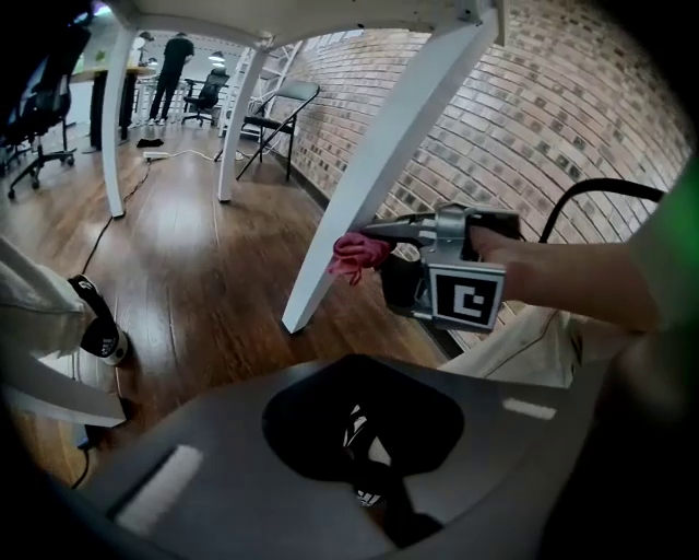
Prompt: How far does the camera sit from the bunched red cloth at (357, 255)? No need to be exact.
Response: 20cm

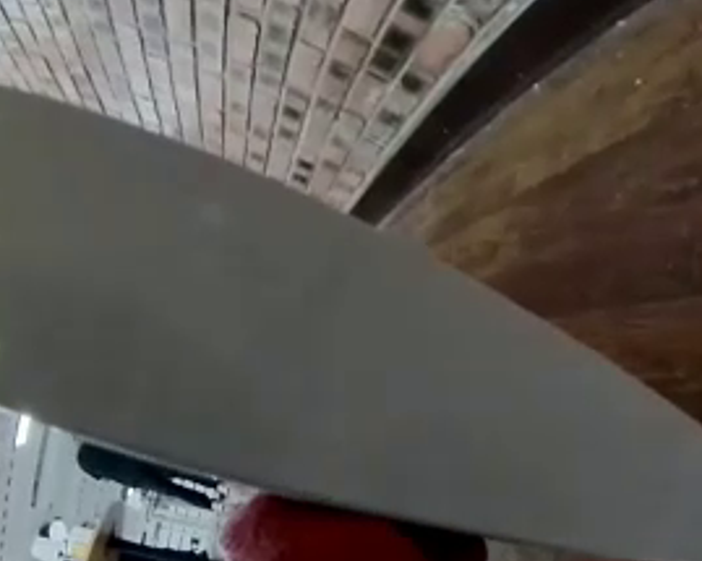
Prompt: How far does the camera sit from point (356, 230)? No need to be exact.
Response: 7cm

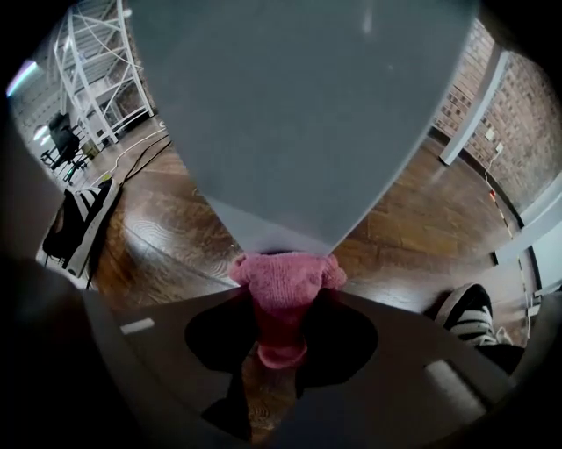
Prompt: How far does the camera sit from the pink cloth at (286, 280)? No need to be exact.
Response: 8cm

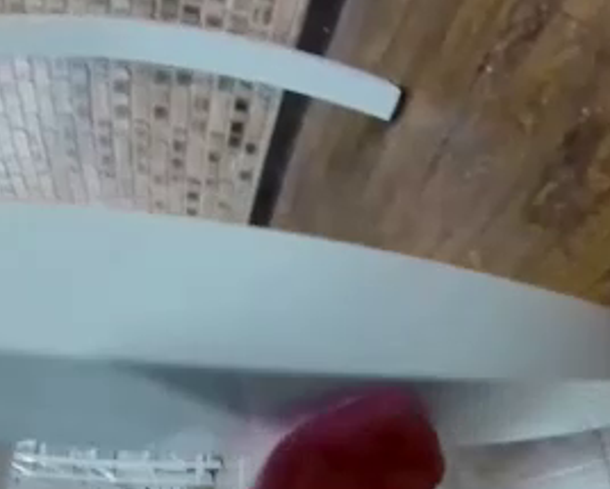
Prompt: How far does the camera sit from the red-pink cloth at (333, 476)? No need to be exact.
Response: 7cm

